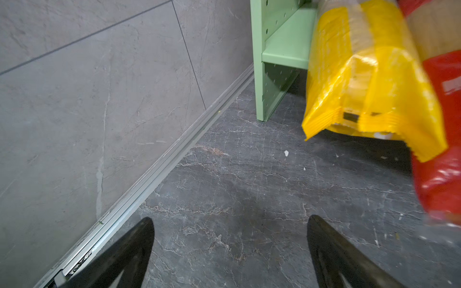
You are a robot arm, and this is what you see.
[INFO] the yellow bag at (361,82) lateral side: Right
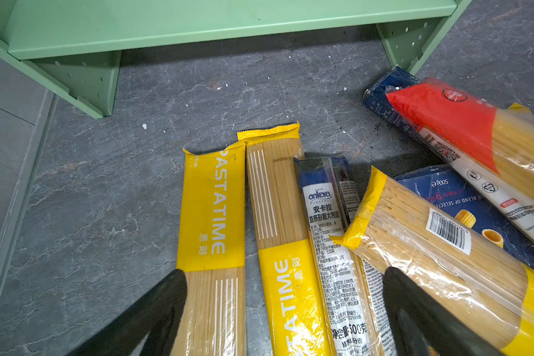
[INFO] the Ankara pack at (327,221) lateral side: Right
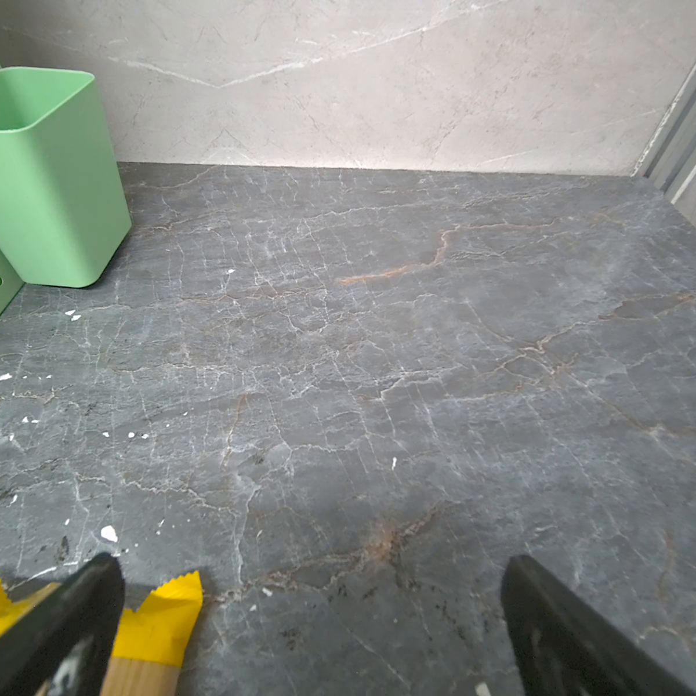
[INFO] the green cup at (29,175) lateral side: Left
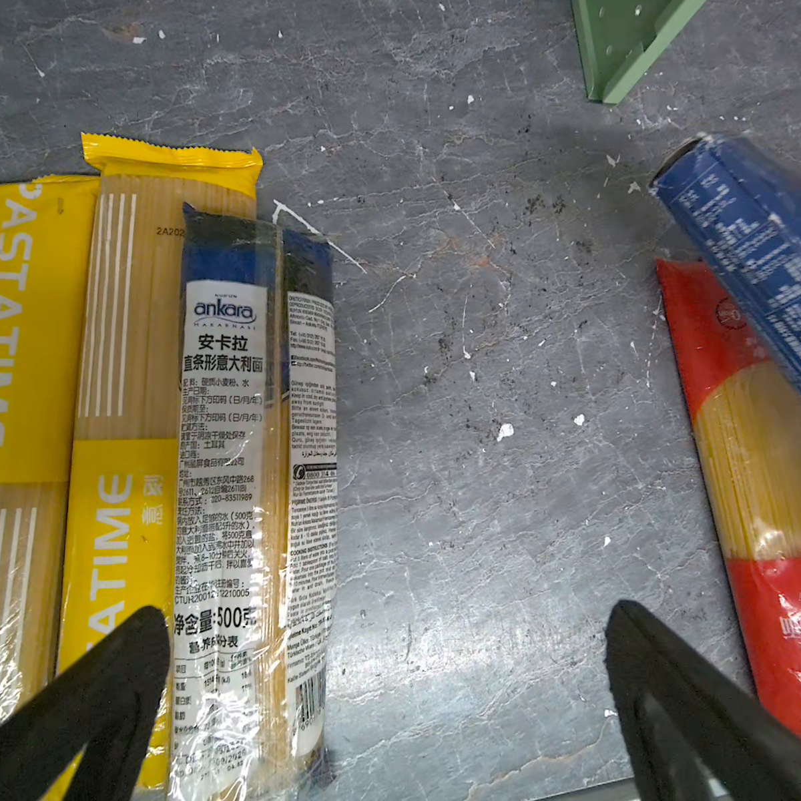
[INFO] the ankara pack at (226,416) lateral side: Left
